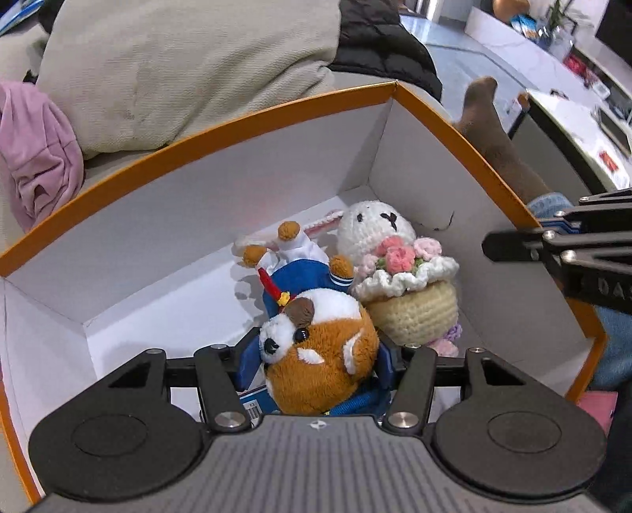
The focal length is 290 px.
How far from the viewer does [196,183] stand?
16.3 cm

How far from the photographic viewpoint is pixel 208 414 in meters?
0.063

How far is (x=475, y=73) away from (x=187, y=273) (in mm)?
1718

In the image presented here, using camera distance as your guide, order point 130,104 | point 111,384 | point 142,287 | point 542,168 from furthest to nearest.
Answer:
point 542,168 > point 130,104 > point 142,287 > point 111,384

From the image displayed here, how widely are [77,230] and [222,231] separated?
0.348 feet

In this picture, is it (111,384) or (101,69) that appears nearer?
(111,384)

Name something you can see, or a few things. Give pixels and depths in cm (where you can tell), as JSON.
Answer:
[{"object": "orange-and-white plush", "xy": [320, 355]}, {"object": "orange box", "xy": [252, 118], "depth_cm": 15.0}]

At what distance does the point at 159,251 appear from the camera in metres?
0.187

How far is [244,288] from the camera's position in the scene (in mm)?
210

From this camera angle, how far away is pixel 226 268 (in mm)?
216

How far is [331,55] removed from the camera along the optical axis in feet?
0.984

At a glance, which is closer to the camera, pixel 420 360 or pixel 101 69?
pixel 420 360

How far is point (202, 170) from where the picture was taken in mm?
158

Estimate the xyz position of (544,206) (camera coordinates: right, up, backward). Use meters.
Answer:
(0.212, 0.052, -0.210)

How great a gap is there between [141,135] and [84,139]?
7.4 centimetres

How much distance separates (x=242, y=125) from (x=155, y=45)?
24.1 cm

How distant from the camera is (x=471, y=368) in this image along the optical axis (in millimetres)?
77

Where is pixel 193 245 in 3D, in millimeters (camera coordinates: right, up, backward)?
(-89, 12, -201)
